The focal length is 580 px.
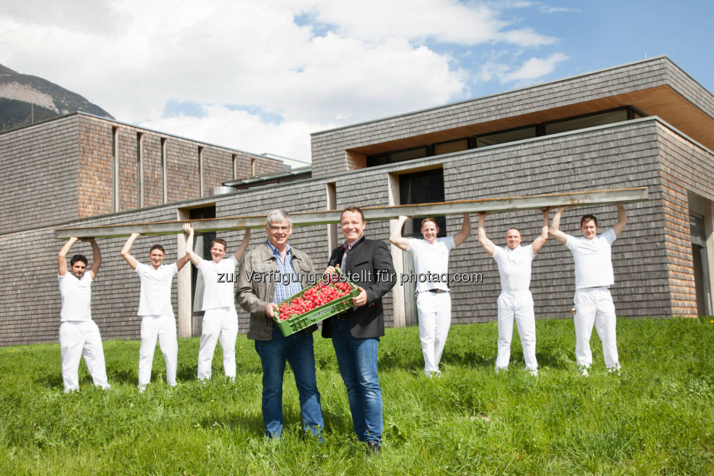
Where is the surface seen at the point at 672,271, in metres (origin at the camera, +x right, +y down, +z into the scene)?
(6.68, 0.72, 12.26)

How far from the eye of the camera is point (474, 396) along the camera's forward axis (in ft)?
17.6

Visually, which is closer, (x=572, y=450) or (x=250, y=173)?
(x=572, y=450)

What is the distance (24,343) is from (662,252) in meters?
21.0

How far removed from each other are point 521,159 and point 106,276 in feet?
48.2

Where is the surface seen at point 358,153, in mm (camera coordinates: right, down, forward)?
(41, -2812, 19266)

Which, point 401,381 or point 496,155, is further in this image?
point 496,155

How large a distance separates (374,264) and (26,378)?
7290mm

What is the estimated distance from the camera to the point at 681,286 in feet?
41.2

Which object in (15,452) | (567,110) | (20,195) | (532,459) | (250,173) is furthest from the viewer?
(250,173)

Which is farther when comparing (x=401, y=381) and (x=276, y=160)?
(x=276, y=160)

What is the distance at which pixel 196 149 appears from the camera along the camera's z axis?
1051 inches

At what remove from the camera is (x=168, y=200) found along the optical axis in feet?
82.9

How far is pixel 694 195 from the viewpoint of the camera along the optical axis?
1483 cm

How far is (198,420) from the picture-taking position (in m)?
5.46

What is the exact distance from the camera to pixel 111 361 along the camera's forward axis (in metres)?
10.5

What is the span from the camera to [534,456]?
406 cm

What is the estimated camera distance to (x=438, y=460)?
13.2 ft

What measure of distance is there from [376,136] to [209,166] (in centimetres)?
1153

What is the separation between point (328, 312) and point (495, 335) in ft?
24.2

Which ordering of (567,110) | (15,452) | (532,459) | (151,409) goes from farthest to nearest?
1. (567,110)
2. (151,409)
3. (15,452)
4. (532,459)

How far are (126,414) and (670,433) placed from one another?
480cm

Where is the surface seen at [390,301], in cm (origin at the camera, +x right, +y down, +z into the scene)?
(93, 175, 1603)
